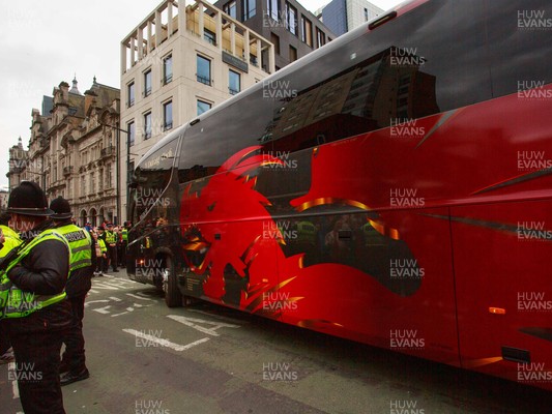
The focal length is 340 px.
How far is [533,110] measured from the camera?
7.73 ft

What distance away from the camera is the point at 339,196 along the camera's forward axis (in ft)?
12.0

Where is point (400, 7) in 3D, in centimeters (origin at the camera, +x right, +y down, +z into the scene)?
(124, -199, 332)

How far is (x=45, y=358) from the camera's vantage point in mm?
2464

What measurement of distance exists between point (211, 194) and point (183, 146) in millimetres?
1518

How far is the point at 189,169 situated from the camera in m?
6.40

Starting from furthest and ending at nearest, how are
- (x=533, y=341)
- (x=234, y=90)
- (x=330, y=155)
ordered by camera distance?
(x=234, y=90), (x=330, y=155), (x=533, y=341)

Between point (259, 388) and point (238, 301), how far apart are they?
1836 millimetres

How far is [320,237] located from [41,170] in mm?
63609

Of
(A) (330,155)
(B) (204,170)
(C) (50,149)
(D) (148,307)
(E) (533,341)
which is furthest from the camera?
(C) (50,149)

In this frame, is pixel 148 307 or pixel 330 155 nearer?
pixel 330 155

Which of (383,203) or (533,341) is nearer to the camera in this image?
(533,341)

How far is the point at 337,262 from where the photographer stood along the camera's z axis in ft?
12.1

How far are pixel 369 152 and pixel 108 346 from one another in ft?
14.9

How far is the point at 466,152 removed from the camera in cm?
268

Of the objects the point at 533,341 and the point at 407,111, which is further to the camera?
the point at 407,111

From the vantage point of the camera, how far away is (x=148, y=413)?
124 inches

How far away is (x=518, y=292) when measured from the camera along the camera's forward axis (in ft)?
7.91

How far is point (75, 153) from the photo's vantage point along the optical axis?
40.1 m

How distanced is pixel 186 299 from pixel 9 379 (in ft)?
11.1

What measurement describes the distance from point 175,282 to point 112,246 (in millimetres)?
9376

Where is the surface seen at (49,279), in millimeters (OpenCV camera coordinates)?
(-1563, 504, 2389)

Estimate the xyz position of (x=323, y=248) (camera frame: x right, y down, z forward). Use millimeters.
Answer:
(550, 480, 3850)
